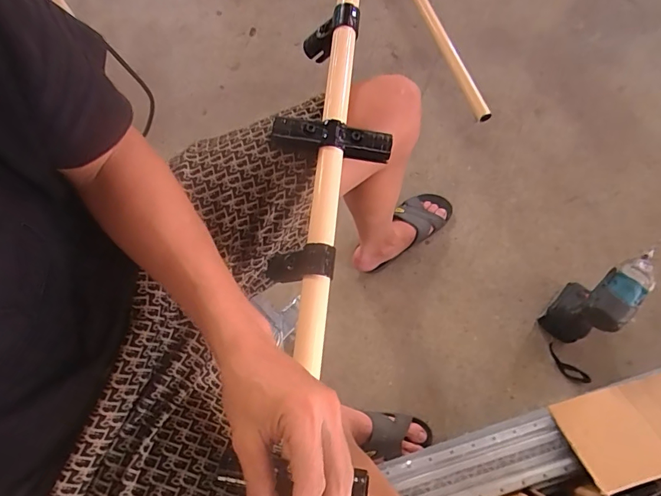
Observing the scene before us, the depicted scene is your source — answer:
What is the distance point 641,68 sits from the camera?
3.531ft

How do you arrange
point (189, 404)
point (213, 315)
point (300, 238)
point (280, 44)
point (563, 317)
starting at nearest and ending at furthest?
1. point (213, 315)
2. point (189, 404)
3. point (300, 238)
4. point (563, 317)
5. point (280, 44)

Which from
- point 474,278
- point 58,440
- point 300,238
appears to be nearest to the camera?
point 58,440

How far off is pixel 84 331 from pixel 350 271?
0.636 m

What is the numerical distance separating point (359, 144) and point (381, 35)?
2.931 feet

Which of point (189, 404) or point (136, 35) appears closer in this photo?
point (189, 404)

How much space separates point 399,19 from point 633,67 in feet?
1.937

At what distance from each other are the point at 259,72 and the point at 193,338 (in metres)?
0.891

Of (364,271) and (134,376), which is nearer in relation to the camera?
(134,376)

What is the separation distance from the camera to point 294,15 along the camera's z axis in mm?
1157

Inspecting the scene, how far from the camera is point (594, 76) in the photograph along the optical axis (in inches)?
42.42

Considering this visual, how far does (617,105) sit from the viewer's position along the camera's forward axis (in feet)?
3.493

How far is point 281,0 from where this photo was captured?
3.890 feet

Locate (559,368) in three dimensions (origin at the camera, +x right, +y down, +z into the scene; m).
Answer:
(0.462, 0.243, 0.883)

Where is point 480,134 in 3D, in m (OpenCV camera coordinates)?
(0.363, -0.275, 1.058)

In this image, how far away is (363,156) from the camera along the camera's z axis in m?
0.493

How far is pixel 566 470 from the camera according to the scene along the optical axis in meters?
0.677

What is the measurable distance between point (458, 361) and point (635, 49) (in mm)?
893

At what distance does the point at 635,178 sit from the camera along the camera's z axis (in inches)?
39.52

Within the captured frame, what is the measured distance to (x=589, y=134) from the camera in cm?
105.0

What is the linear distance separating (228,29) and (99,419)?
1.093 m

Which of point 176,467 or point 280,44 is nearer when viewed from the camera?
point 176,467

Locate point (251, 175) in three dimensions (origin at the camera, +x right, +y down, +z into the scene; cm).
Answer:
(-8.8, -8.0, 48.5)
